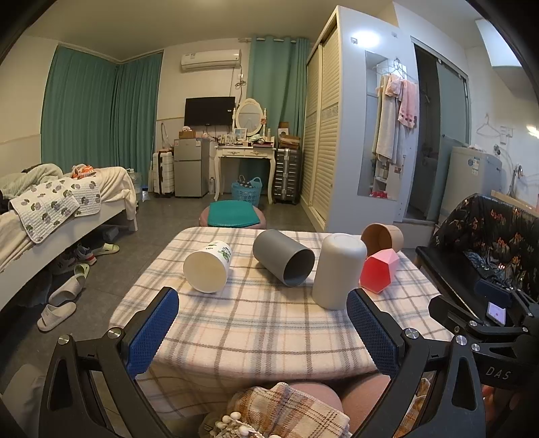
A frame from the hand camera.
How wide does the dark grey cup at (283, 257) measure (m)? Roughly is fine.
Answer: 0.07 m
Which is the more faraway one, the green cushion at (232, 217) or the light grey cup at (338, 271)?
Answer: the green cushion
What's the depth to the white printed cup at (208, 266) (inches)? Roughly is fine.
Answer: 12 in
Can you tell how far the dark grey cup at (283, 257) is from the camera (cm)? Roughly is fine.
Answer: 32 cm
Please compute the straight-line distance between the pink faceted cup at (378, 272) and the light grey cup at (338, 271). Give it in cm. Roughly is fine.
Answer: 11 cm
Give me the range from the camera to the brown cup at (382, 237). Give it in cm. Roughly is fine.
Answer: 45 cm
